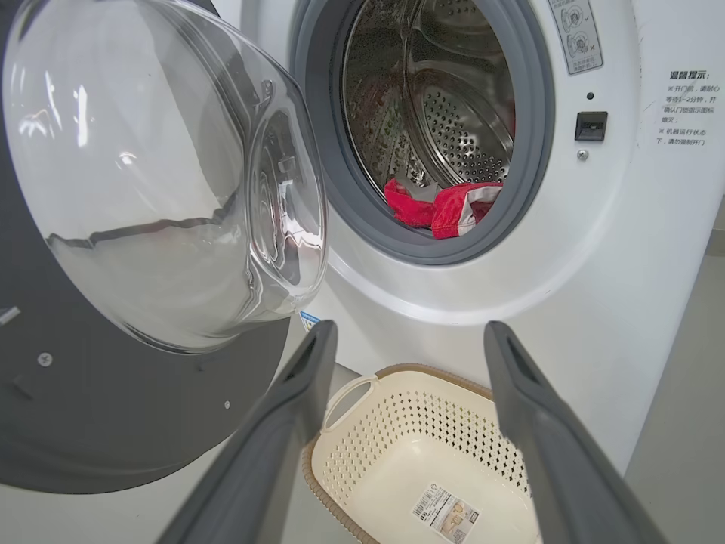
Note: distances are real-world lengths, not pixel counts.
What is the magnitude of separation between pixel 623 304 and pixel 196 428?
38.3cm

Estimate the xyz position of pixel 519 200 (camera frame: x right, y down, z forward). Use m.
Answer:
(0.151, -0.069, 0.354)

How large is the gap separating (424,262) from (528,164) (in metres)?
0.19

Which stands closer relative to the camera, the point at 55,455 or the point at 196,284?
the point at 55,455

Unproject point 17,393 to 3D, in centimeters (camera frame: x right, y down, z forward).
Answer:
(-16.6, 5.8, 18.3)

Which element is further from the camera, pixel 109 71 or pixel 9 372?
pixel 109 71

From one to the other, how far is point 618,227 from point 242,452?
0.33 meters

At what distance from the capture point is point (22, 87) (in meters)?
0.20

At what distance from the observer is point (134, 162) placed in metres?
0.24

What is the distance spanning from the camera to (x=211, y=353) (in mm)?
327

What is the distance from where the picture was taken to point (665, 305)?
28.8cm

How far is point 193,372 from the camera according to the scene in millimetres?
306

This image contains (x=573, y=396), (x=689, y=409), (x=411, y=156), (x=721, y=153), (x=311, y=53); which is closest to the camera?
(x=721, y=153)

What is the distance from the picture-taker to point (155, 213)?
25.0cm

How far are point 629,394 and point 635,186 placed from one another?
0.22m

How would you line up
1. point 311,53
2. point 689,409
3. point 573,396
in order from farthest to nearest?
point 689,409, point 311,53, point 573,396

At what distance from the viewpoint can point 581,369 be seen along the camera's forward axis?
0.37m

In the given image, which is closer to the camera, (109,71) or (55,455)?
(55,455)

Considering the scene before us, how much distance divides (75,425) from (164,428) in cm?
7.0

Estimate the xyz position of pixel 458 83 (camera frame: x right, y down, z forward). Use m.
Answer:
(0.183, -0.363, 0.727)

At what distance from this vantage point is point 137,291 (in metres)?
0.25

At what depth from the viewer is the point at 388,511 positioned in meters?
0.51

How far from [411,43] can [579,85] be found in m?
0.54
